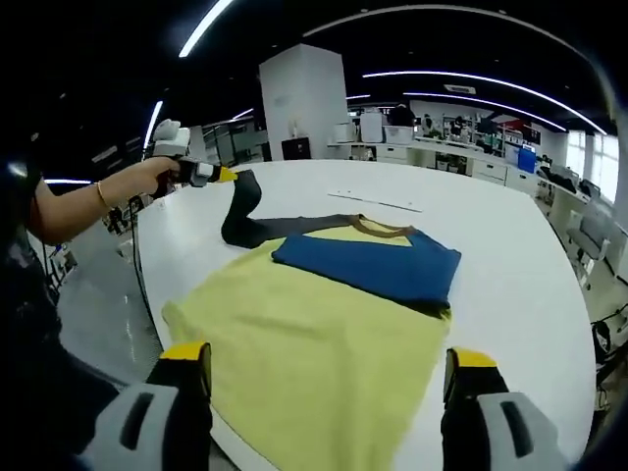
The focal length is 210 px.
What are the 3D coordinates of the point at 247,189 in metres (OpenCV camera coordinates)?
(-0.158, -0.129, 0.390)

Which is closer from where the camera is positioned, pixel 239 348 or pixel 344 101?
pixel 239 348

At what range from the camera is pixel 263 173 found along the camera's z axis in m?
1.15

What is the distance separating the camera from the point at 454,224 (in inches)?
16.09

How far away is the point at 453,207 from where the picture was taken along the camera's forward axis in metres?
0.49

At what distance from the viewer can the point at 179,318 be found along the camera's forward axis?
252 mm

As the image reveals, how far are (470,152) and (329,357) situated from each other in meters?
2.94

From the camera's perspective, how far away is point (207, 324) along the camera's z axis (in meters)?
0.24

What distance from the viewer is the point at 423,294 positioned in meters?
0.24

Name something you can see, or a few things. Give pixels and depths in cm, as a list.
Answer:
- sweater (342, 314): 24.5 cm

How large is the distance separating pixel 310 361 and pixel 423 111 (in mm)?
7292

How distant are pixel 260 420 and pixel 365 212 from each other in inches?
18.34

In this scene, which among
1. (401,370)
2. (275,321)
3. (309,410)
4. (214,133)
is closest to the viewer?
(309,410)

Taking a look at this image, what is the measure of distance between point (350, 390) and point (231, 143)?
22.662ft

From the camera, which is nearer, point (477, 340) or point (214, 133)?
point (477, 340)

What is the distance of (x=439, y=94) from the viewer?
4197mm

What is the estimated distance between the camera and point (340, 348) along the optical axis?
0.675 ft

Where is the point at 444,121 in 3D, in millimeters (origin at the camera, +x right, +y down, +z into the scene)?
(3666, -4028, 4607)
